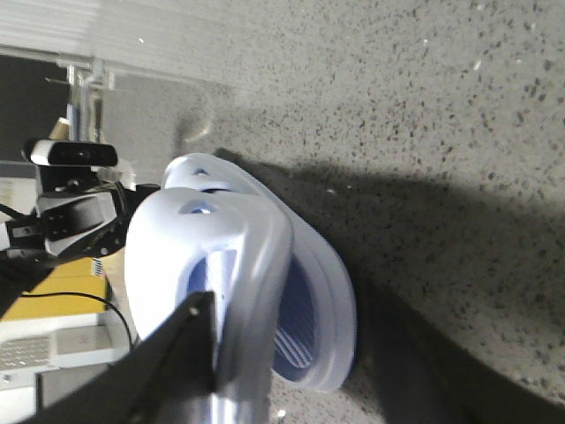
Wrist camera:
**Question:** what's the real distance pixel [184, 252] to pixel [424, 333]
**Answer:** ~0.097 metres

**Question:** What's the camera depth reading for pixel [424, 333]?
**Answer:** ~0.087 metres

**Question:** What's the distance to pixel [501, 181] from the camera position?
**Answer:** ~0.147 metres

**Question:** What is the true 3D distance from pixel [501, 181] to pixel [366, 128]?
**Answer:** ~0.074 metres

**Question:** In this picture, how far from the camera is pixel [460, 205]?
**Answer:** ~0.161 metres

